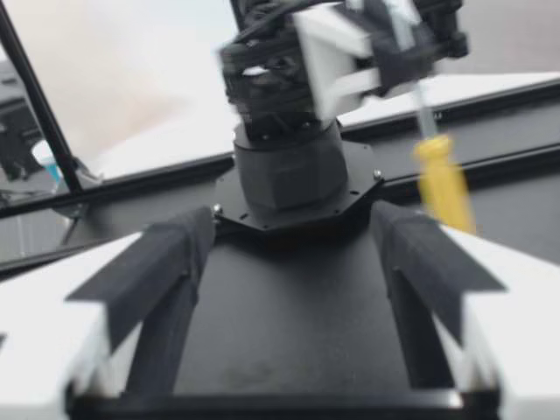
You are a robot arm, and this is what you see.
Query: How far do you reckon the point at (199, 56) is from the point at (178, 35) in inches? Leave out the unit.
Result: 1.6
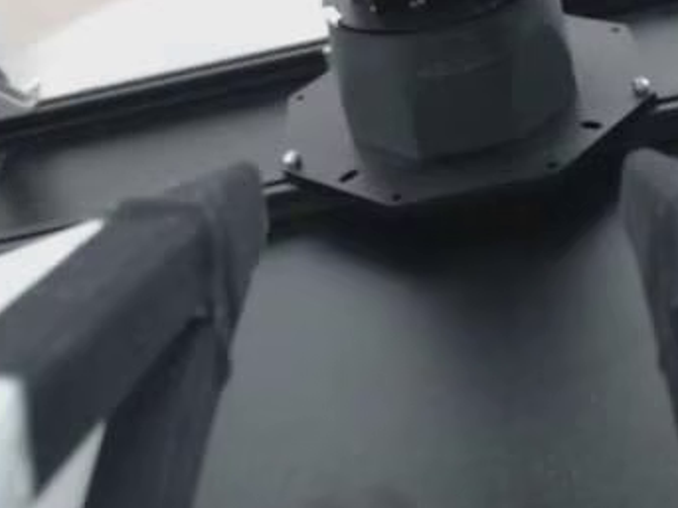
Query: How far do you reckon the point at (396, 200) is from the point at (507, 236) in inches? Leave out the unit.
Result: 2.4
